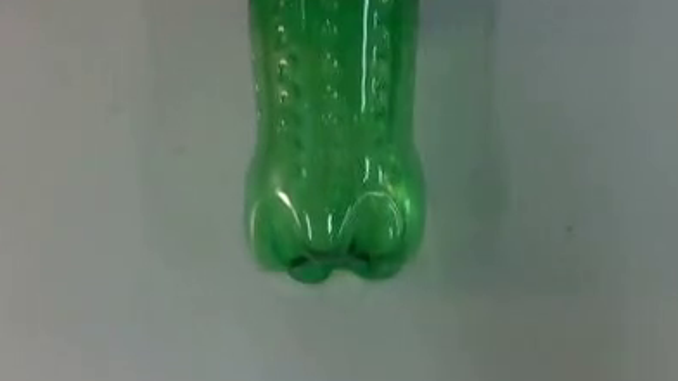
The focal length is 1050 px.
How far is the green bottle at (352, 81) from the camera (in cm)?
36.3
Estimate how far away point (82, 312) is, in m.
0.395
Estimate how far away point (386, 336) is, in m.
0.387
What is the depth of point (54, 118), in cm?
41.1
